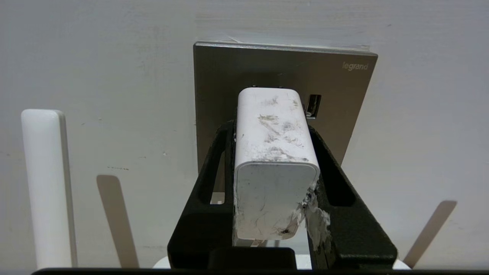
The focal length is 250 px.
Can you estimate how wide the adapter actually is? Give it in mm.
31

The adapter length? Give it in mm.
72

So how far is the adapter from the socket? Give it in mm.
67

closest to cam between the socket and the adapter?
adapter

